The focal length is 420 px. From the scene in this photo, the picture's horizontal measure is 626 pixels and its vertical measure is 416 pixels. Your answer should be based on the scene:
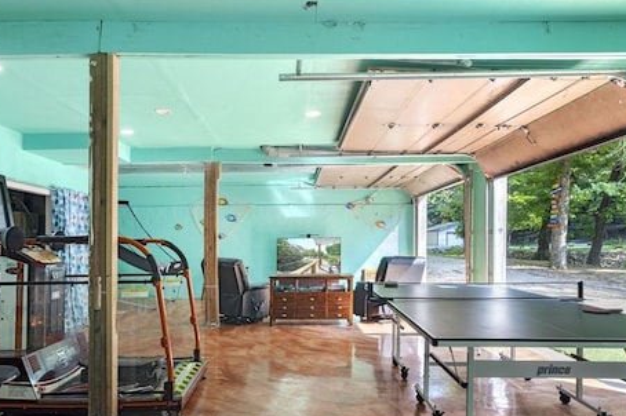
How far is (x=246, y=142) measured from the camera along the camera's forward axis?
644 centimetres

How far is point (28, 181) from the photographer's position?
597 cm

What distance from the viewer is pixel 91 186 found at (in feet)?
9.71

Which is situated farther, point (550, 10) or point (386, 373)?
point (386, 373)

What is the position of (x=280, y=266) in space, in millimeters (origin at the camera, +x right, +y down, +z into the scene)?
(-767, 1397, 9828)

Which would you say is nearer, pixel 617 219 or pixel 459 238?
pixel 617 219

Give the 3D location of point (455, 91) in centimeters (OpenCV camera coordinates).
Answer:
(122, -98, 369)

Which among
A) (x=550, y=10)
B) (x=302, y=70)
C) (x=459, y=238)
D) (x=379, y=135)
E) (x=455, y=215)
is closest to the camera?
(x=550, y=10)

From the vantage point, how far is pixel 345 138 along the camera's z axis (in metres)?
5.32

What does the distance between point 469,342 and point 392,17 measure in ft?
7.13

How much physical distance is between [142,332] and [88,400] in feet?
10.7

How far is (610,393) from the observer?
3.59 meters

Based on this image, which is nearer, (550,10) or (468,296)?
(550,10)

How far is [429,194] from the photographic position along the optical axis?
365 inches

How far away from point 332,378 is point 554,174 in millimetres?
4711

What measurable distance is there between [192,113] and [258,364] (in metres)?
2.96

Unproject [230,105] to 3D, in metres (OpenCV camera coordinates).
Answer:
(-0.90, -1.11, 4.68)

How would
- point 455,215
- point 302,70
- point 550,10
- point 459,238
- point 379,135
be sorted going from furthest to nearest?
point 455,215, point 459,238, point 379,135, point 302,70, point 550,10

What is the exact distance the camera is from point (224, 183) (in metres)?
9.80

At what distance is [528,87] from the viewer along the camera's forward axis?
141 inches

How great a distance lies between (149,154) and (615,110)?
20.2 ft

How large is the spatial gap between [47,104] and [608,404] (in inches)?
240

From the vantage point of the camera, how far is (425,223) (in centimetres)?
995
